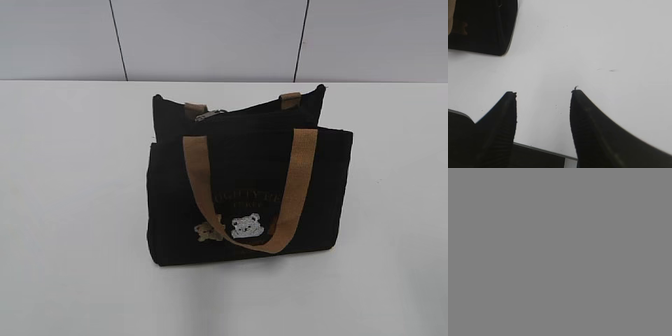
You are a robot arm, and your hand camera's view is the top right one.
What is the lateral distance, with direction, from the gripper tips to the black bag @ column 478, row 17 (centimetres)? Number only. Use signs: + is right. -10.8
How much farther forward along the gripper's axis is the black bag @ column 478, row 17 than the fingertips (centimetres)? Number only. 24.1
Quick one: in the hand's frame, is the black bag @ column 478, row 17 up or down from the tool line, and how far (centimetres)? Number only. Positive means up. 1.0
